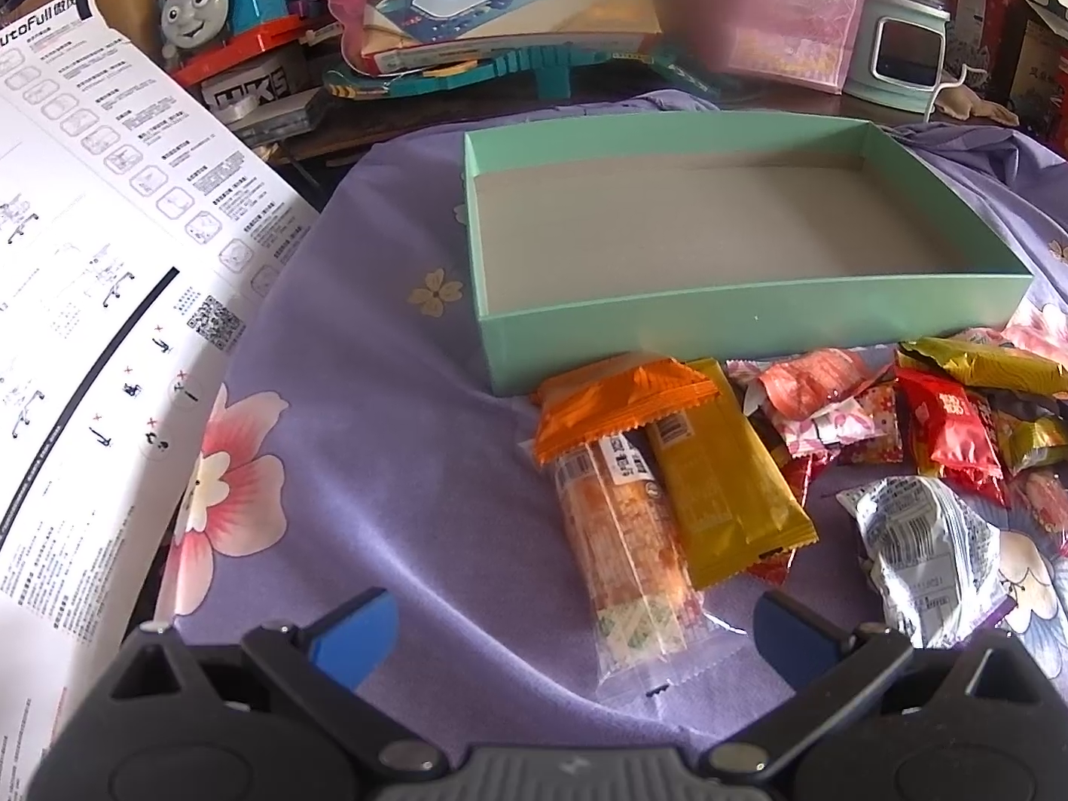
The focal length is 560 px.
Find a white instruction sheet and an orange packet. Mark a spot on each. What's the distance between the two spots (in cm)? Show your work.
White instruction sheet: at (124, 235), depth: about 34.9 cm
Orange packet: at (593, 401), depth: about 21.0 cm
Difference in the image plane: about 44.3 cm
Depth difference = 34.9 - 21.0 = 13.9 cm
Distance = sqrt(difference in the image plane^2 + depth difference^2) = sqrt(44.3^2 + 13.9^2) = 46.4 cm
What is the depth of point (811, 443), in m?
0.248
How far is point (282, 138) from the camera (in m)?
0.531
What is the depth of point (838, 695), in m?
0.071
